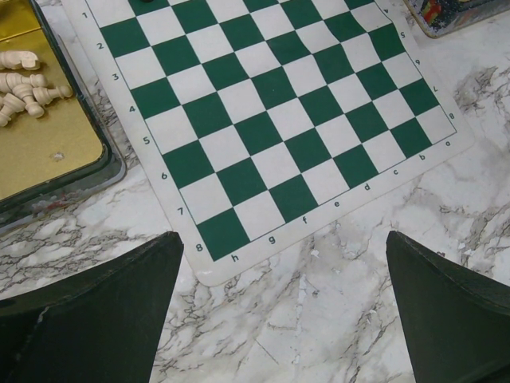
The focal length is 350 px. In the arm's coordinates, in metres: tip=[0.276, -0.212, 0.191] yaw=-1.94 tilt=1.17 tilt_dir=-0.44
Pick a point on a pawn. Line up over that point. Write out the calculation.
Pawn: at (22, 91)
Spot straight below the gripper: (258, 271)
Gap right in the picture ≈ -0.210 m
Gap up in the picture ≈ 0.147 m
Picture right, in the arm's axes = (cos(yaw), sin(yaw)) = (cos(-1.94), sin(-1.94)) = (-0.361, -0.933)
Picture up, in the arm's axes = (-sin(yaw), cos(yaw)) = (0.933, -0.361)
Move = gap right * picture right + gap up * picture up = -0.210 * (-0.361, -0.933) + 0.147 * (0.933, -0.361) = (0.213, 0.143) m
New position = tip + move = (0.276, -0.212) + (0.213, 0.143) = (0.489, -0.069) m
Distance to move = sqrt(0.213^2 + 0.143^2) = 0.257 m
Lined up to begin with (within 0.02 m)? 0.257 >= 0.02, so no
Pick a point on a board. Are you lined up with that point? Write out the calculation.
Board: at (288, 112)
Spot straight below the gripper: (258, 271)
Gap right in the picture ≈ 0.025 m
Gap up in the picture ≈ 0.160 m
Picture right, in the arm's axes = (cos(yaw), sin(yaw)) = (cos(-1.94), sin(-1.94)) = (-0.361, -0.933)
Picture up, in the arm's axes = (-sin(yaw), cos(yaw)) = (0.933, -0.361)
Move = gap right * picture right + gap up * picture up = 0.025 * (-0.361, -0.933) + 0.160 * (0.933, -0.361) = (0.140, -0.081) m
New position = tip + move = (0.276, -0.212) + (0.140, -0.081) = (0.416, -0.293) m
Distance to move = sqrt(0.140^2 + (-0.081)^2) = 0.162 m
Lined up (within 0.02 m)? 0.162 >= 0.02, so no
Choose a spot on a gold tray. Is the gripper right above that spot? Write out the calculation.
Gold tray: at (21, 155)
Spot straight below the gripper: (258, 271)
Gap right in the picture ≈ -0.210 m
Gap up in the picture ≈ 0.094 m
Picture right, in the arm's axes = (cos(yaw), sin(yaw)) = (cos(-1.94), sin(-1.94)) = (-0.361, -0.933)
Picture up, in the arm's axes = (-sin(yaw), cos(yaw)) = (0.933, -0.361)
Move = gap right * picture right + gap up * picture up = -0.210 * (-0.361, -0.933) + 0.094 * (0.933, -0.361) = (0.164, 0.162) m
New position = tip + move = (0.276, -0.212) + (0.164, 0.162) = (0.440, -0.050) m
Distance to move = sqrt(0.164^2 + 0.162^2) = 0.231 m
Lined up (within 0.02 m)? 0.231 >= 0.02, so no
